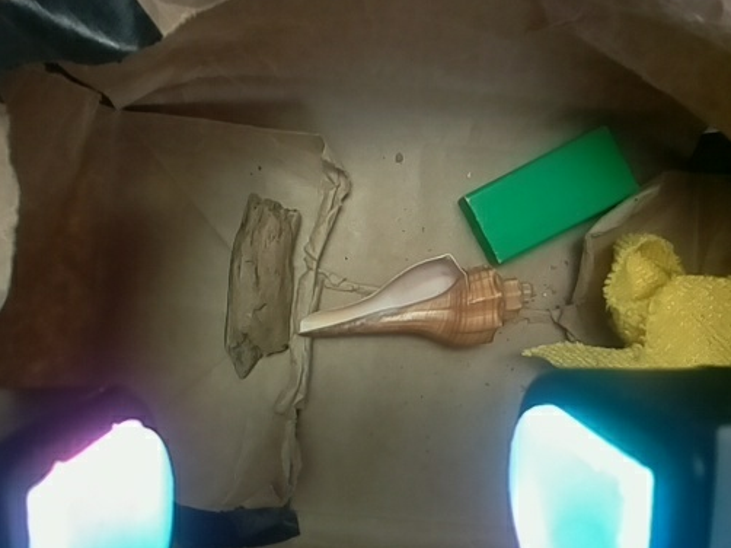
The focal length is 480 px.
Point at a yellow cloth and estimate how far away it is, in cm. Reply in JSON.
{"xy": [680, 311], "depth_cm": 14.5}
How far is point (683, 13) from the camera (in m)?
0.105
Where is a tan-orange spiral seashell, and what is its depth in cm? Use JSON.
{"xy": [418, 305], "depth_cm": 17.2}
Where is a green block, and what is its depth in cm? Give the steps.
Location: (548, 193)
Edges: (475, 234), (624, 157)
Apparent span = √((624 − 475)² + (234 − 157)²) = 168 px
Real span ≈ 6.3 cm
Depth = focal length × real span ÷ apparent span = 480 × 6.3 ÷ 168 = 18.0 cm
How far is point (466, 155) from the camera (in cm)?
19.1
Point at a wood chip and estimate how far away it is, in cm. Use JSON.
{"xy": [259, 282], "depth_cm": 17.8}
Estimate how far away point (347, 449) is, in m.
0.188
